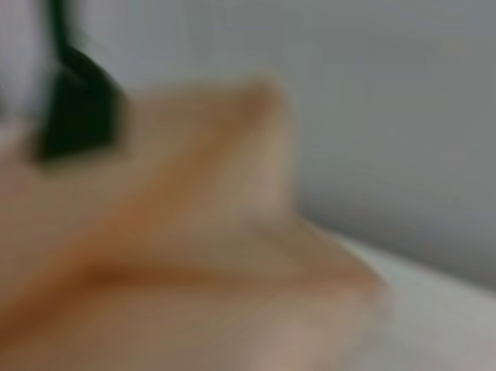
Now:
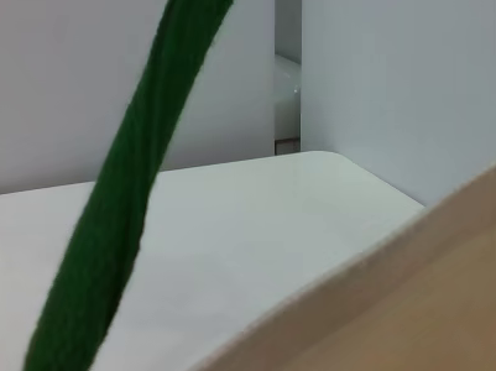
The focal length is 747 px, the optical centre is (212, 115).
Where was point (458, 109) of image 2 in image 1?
[126, 55]
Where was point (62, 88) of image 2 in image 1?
out of view
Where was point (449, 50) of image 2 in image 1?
[108, 6]
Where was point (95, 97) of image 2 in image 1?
out of view
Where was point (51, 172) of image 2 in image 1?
out of view
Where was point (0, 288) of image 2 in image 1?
out of view
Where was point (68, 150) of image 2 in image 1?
out of view
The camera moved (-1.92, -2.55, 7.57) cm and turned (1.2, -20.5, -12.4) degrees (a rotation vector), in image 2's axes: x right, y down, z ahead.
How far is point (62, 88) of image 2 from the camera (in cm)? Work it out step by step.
Match in image 1: out of view, so can't triangulate
Estimated depth ≈ 77.0 cm
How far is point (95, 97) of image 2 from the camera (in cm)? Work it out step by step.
Match in image 1: out of view, so can't triangulate
Estimated depth ≈ 78.9 cm
